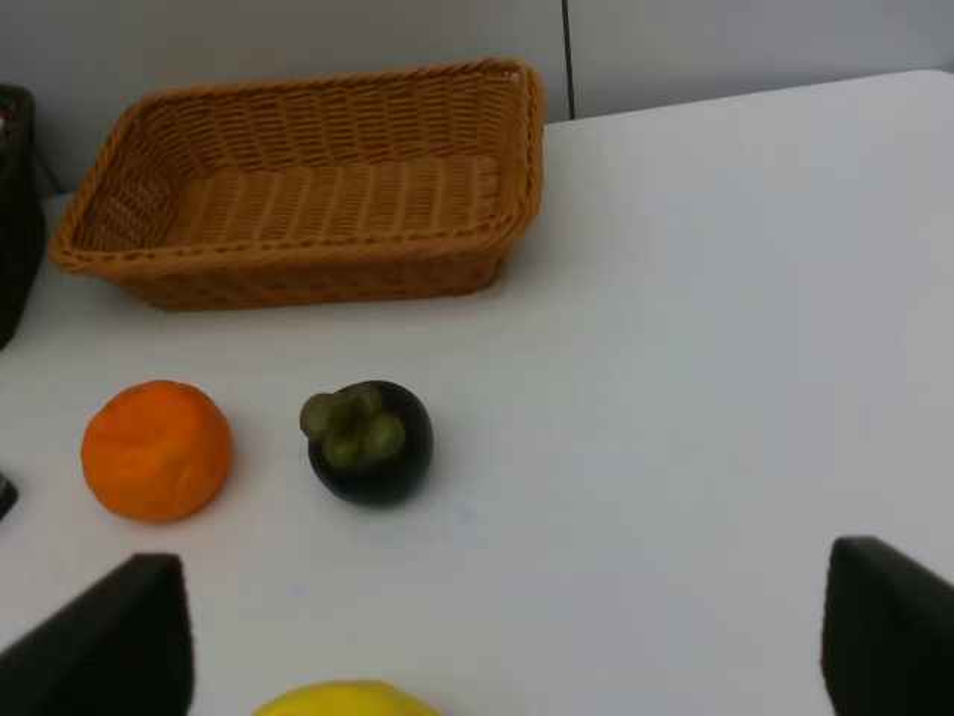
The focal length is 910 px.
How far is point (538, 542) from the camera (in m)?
0.431
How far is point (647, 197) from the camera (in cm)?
59.8
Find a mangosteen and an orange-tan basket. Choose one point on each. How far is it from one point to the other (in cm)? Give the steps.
Mangosteen: pixel (368, 440), depth ≈ 42.1 cm
Orange-tan basket: pixel (300, 187), depth ≈ 66.7 cm
Offset in the image plane ≈ 18.3 cm
Depth offset = 66.7 − 42.1 = 24.6 cm
Total distance = √(offset in the image plane² + depth offset²) = √(18.3² + 24.6²) = 30.7 cm
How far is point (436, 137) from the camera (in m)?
0.663
